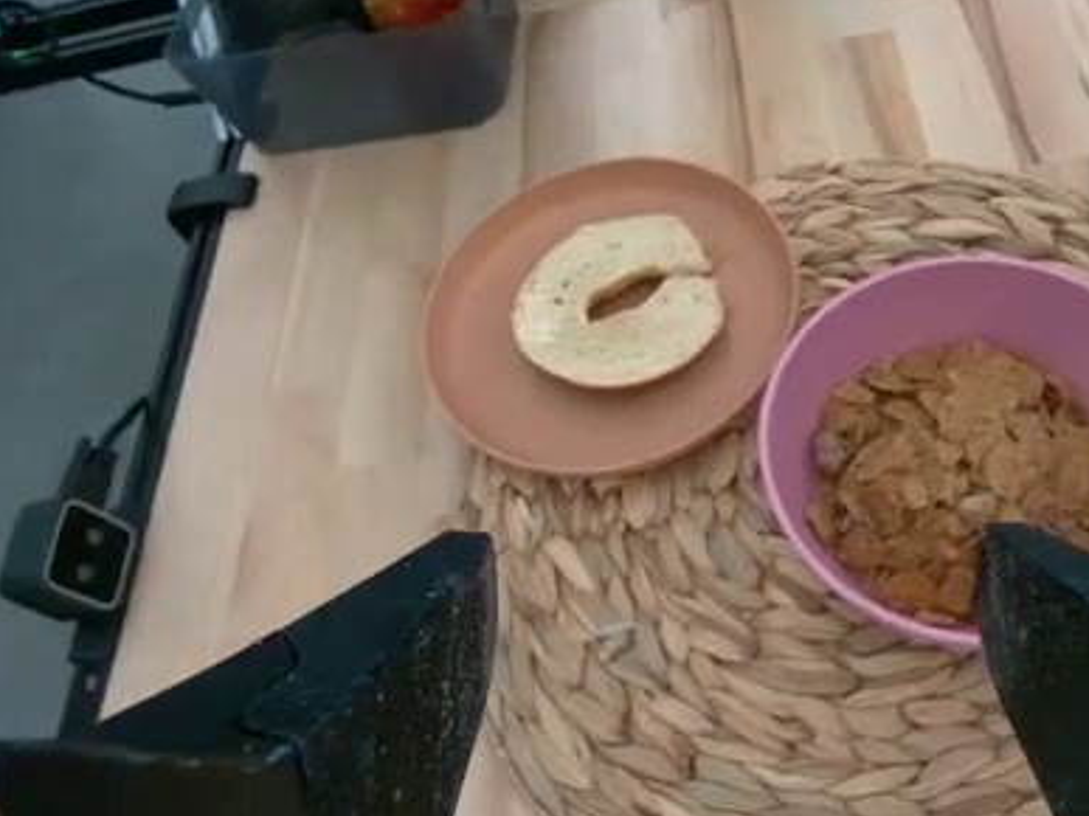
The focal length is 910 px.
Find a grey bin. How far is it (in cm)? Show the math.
Position in the image: (344, 85)
Edges: (179, 72), (511, 56)
Apparent size = √((511 - 179)² + (72 - 56)²) = 332 px
Physical size ≈ 20.1 cm
Depth = focal length × physical size / apparent size = 910 × 20.1 / 332 = 55.1 cm
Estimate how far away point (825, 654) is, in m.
0.366
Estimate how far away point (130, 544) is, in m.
0.447
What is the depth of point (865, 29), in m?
0.553
